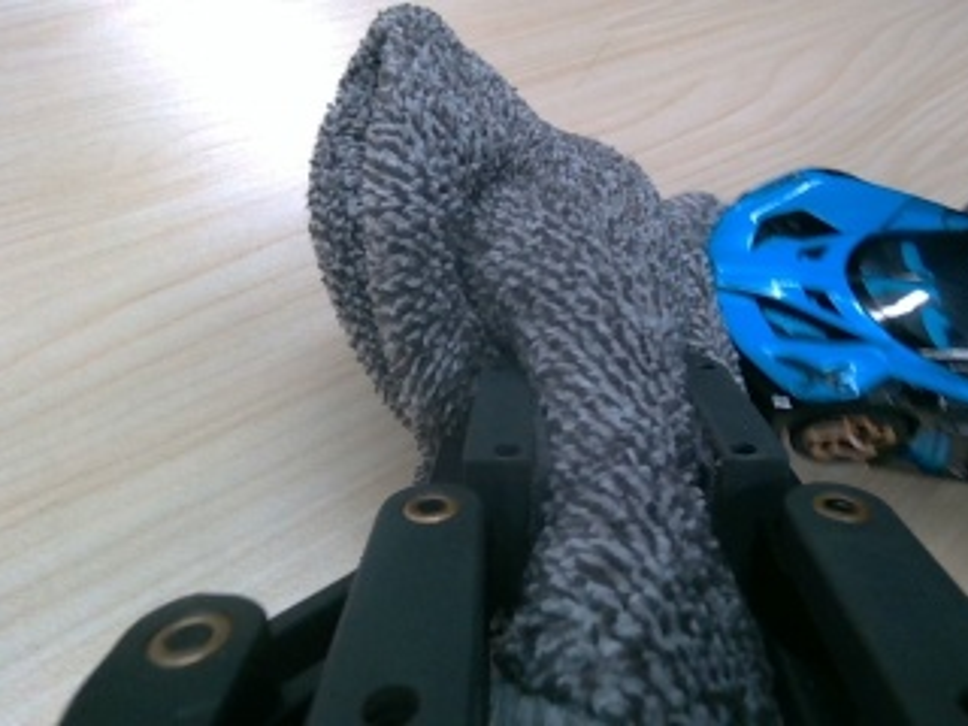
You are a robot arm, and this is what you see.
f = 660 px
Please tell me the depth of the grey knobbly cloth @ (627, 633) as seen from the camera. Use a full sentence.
The distance between the lens and the grey knobbly cloth @ (627, 633) is 65 mm.
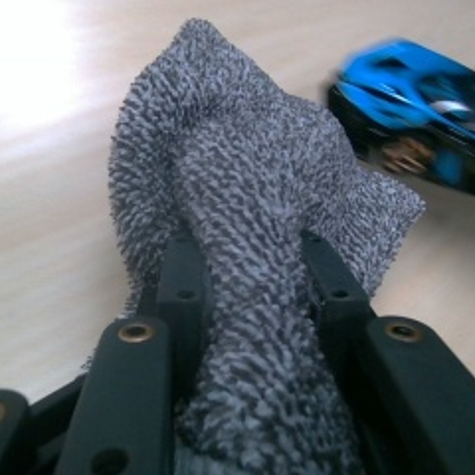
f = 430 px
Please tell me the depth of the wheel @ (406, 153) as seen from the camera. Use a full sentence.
The distance between the lens and the wheel @ (406, 153) is 170 mm.
